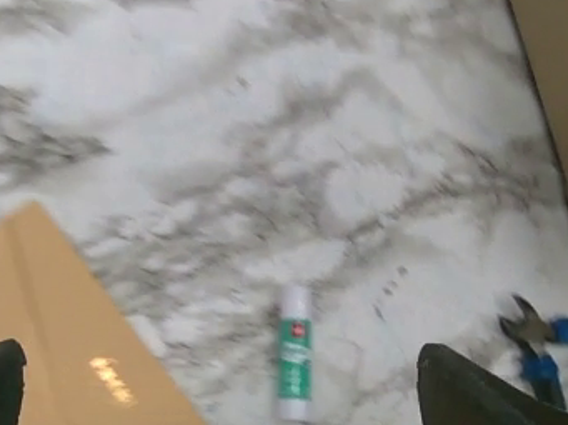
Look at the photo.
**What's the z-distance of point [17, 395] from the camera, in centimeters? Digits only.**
13.9

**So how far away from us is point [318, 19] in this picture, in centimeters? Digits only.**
49.2

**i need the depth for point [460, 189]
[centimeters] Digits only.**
49.5

